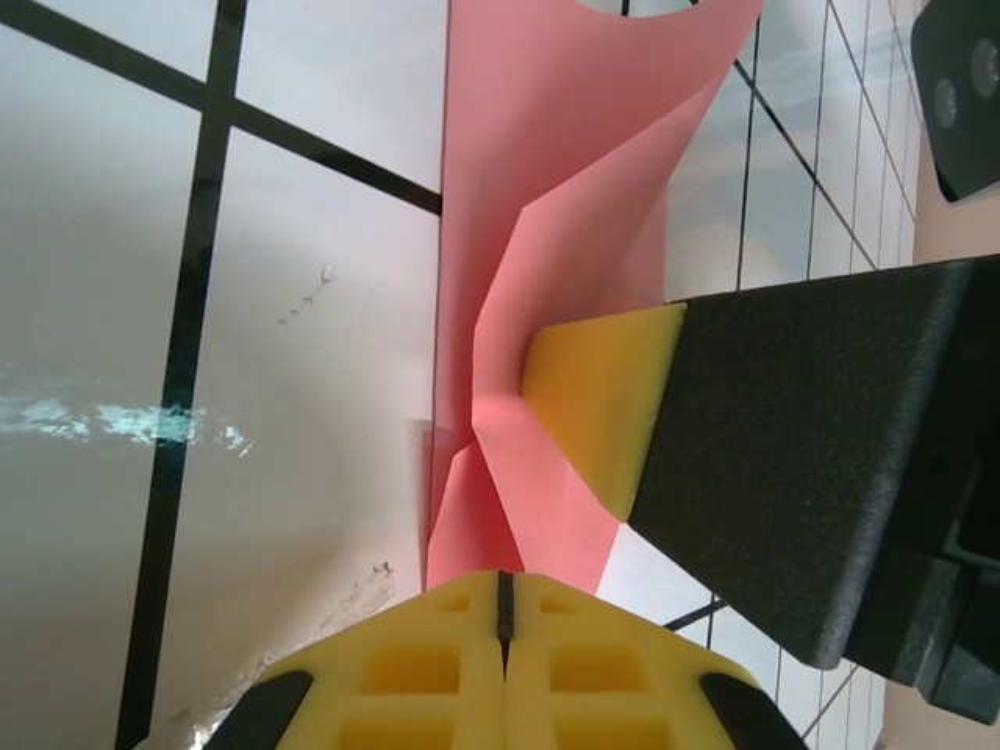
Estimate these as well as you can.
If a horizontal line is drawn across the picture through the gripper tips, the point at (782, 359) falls above it.
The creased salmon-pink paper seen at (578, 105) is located 113 millimetres from the end effector's fingertips.
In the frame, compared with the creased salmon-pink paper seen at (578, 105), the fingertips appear lower.
